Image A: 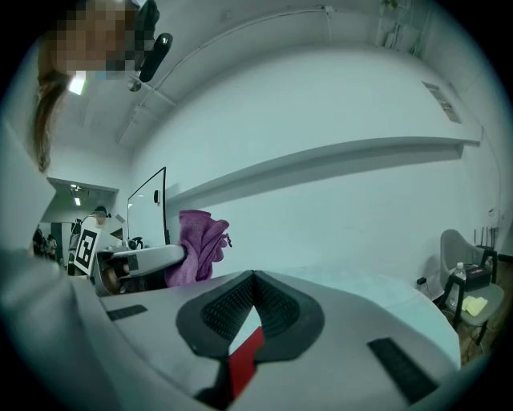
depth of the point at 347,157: 67.1 centimeters
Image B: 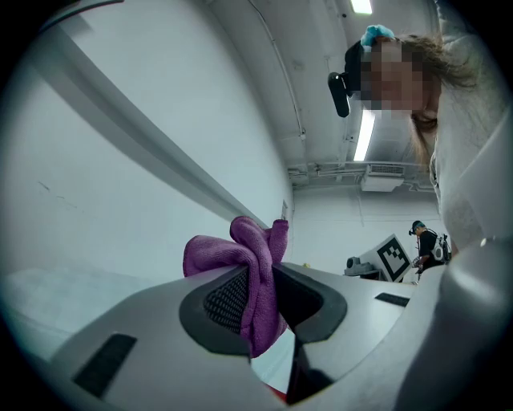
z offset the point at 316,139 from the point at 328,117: 44.9 centimeters
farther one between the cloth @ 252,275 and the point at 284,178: the point at 284,178
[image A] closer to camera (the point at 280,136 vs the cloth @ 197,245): the cloth @ 197,245
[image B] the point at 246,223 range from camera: 12.4 centimeters
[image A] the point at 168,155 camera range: 114.3 centimeters
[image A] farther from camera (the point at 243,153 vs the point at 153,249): the point at 243,153
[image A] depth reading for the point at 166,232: 81.3 centimeters
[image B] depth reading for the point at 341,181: 274.9 centimeters
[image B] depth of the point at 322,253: 232.0 centimeters
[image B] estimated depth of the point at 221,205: 103.0 centimeters
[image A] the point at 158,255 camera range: 11.4 centimeters
